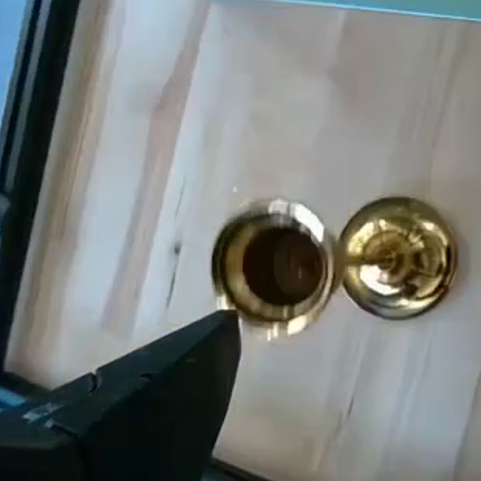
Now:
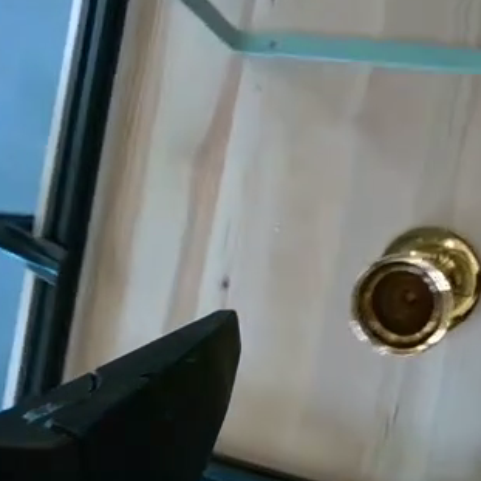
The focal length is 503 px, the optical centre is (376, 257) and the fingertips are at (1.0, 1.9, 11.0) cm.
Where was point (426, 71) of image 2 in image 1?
[409, 17]
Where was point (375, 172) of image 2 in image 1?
[344, 133]
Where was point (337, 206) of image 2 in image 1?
[301, 169]
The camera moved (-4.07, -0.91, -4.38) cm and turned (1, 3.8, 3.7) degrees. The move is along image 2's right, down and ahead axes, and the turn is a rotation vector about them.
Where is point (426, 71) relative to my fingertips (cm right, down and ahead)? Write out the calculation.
In image 1: (409, 17)
Lens distortion: small
With the camera's turn undone = (409, 17) rotated by (-1, -3.8, -3.7) degrees = (360, 27)
Parallax in x = 360 - 426 = -66 px
Pixels from centre = 360 - 376 = -16 px
Depth = (focal length * move right - pixels from centre * move ahead) / parallax = (503 * (-4.07) - (-16) * (-4.38)) / (-66) = (-2047.21 - 70.08) / (-66) = -2117.29 / (-66) = 32.1 cm
Right of the camera = (x - centre x) * depth / focal length = (426 - 376) * 32.1 / 503 = 3.2 cm
Down from the camera = (y - centre y) * depth / focal length = (71 - 257) * 32.1 / 503 = -11.9 cm
From the fingertips = (right, down, depth) - fingertips = (3.2, -11.9, 32.1) - (1.0, 1.9, 11.0) = (2.2, -13.8, 21.1) cm
Between the fingers? no
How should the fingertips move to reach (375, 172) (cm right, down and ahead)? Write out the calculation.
In image 1: (344, 133)
Lens distortion: small
With the camera's turn undone = (344, 133) rotated by (-1, -3.8, -3.7) degrees = (303, 145)
Parallax in x = 303 - 375 = -72 px
Pixels from centre = 303 - 376 = -73 px
Depth = (focal length * move right - pixels from centre * move ahead) / parallax = (503 * (-4.07) - (-73) * (-4.38)) / (-72) = (-2047.21 - 319.74) / (-72) = -2366.95 / (-72) = 32.9 cm
Right of the camera = (x - centre x) * depth / focal length = (375 - 376) * 32.9 / 503 = -0.1 cm
Down from the camera = (y - centre y) * depth / focal length = (172 - 257) * 32.9 / 503 = -5.6 cm
From the fingertips = (right, down, depth) - fingertips = (-0.1, -5.6, 32.9) - (1.0, 1.9, 11.0) = (-1.1, -7.5, 21.9) cm
Between the fingers? no
